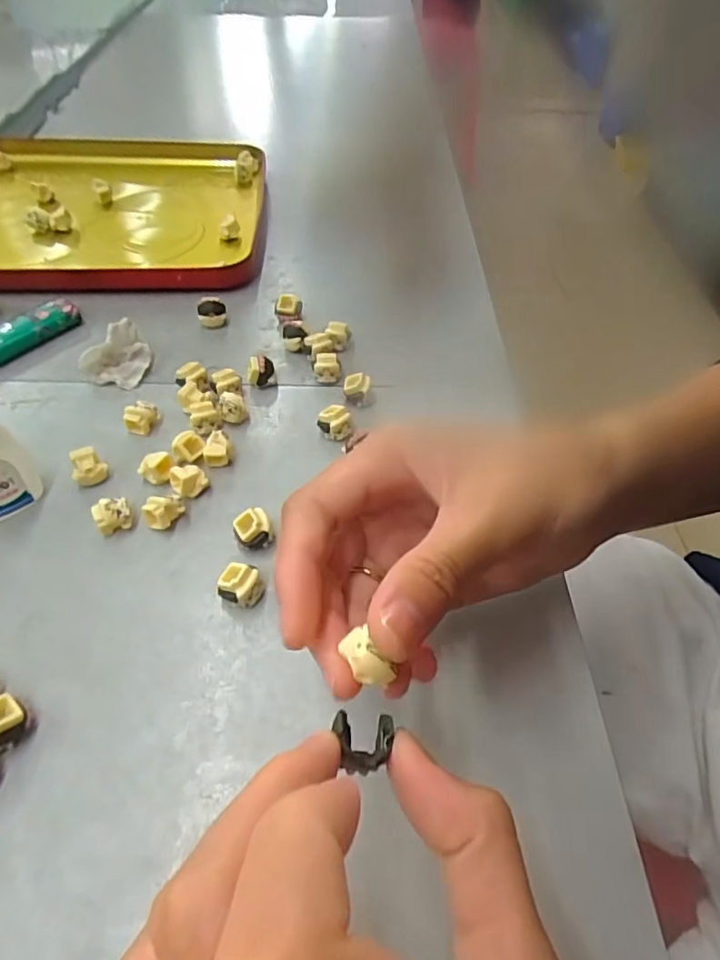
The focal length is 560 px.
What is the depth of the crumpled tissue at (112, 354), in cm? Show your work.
Edge pixels: (134, 324), (86, 377)
Real size ≈ 3.9 cm
Size in pixels = √((134 - 86)² + (377 - 324)²) = 72 px
Depth = focal length · real size / size in pixels = 560 · 3.9 / 72 = 30.3 cm
